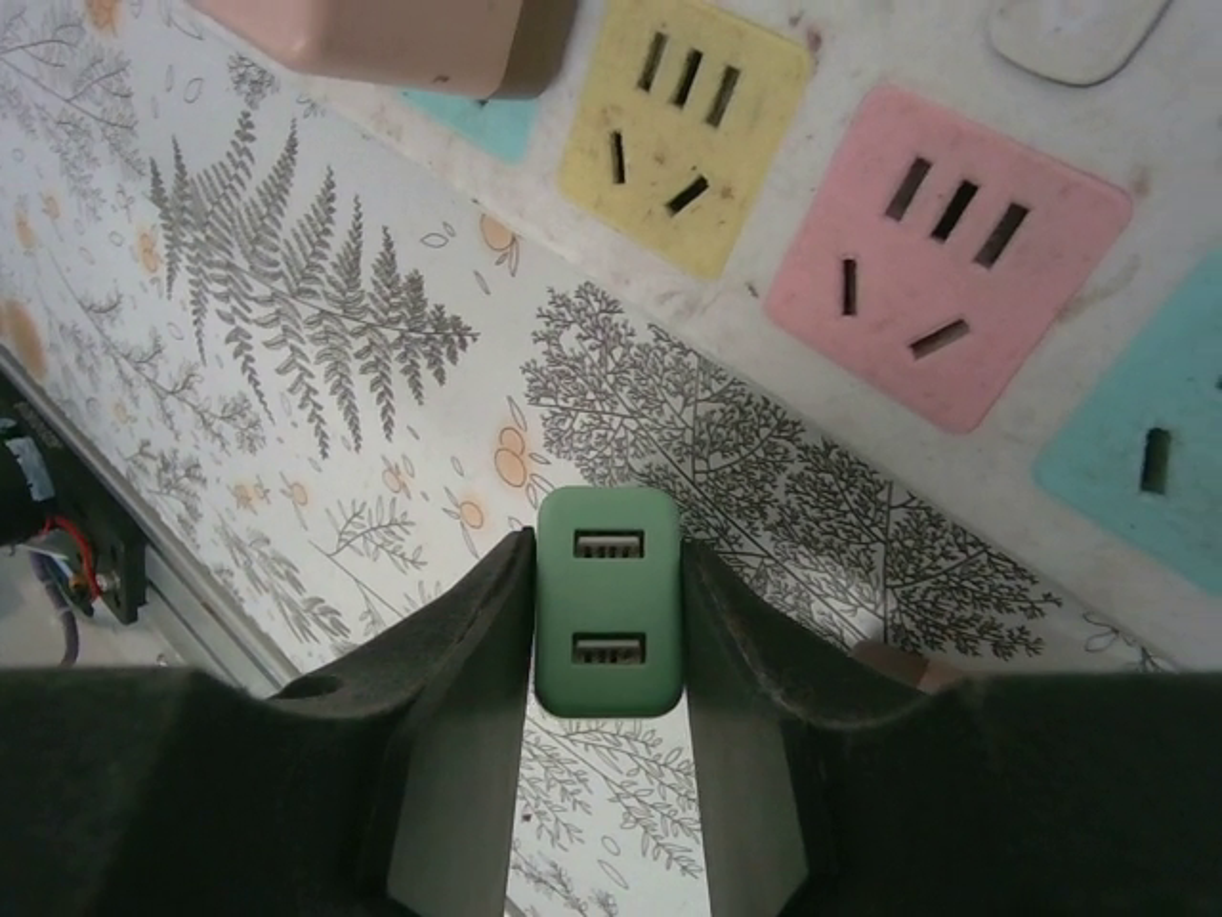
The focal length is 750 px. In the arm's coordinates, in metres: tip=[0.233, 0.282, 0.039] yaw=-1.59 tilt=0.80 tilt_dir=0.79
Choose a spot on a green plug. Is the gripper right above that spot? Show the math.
Green plug: at (608, 606)
Spot straight below the gripper: (676, 508)
Error right in the image ≈ 0.014 m, after correcting for the viewing angle (in raw pixels, the point is left of the landing spot)
Error up in the image ≈ 0.001 m
Image right, in the arm's axes = (cos(yaw), sin(yaw)) = (cos(-1.59), sin(-1.59)) = (-0.019, -1.000)
Image up, in the arm's axes = (-sin(yaw), cos(yaw)) = (1.000, -0.019)
Move = error right × image right + error up × image up = 0.014 × (-0.019, -1.000) + 0.001 × (1.000, -0.019) = (0.001, -0.014) m
Target = tip + move = (0.233, 0.282) + (0.001, -0.014) = (0.234, 0.268) m
Length of the move = √(0.001² + (-0.014)²) = 0.014 m
Lined up (within 0.02 m)? 0.014 < 0.02, so yes
